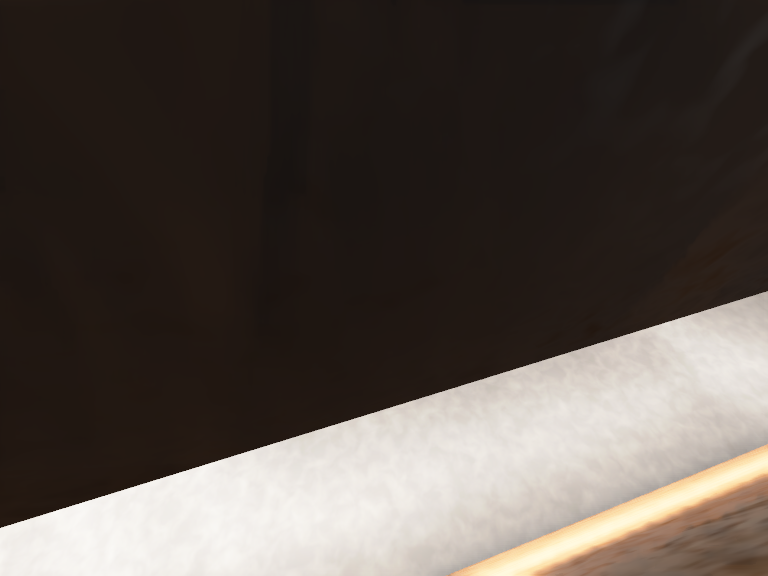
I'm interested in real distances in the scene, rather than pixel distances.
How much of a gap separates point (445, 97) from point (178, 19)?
10.1cm

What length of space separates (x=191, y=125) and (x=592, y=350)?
147.4 centimetres

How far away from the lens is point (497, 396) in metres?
1.181

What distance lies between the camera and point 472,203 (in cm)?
20.2

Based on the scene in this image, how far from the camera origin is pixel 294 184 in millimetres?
160

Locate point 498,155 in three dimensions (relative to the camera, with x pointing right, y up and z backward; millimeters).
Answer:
(61, 71, -182)

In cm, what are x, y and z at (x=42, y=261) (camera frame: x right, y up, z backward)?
(-15.2, 1.2, -15.2)

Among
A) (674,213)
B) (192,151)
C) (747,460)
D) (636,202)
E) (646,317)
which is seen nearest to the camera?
(192,151)

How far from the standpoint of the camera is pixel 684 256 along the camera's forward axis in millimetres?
344

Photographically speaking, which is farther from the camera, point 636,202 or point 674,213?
point 674,213

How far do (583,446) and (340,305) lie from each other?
1.172m

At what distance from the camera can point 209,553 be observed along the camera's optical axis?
920mm

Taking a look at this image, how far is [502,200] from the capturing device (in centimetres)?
20.8

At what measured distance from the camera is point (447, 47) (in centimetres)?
13.5

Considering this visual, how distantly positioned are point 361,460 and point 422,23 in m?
1.133

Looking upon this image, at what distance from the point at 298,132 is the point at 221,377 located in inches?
7.92

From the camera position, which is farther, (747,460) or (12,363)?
(747,460)

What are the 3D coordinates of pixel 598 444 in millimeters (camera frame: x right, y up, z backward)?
(680, -496, -1077)

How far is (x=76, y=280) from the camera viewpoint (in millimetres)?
164

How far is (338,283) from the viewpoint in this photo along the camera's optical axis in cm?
22.1

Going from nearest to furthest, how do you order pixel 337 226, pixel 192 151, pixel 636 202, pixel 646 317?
pixel 192 151, pixel 337 226, pixel 636 202, pixel 646 317

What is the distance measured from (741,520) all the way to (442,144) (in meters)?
0.419

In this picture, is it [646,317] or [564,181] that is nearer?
[564,181]
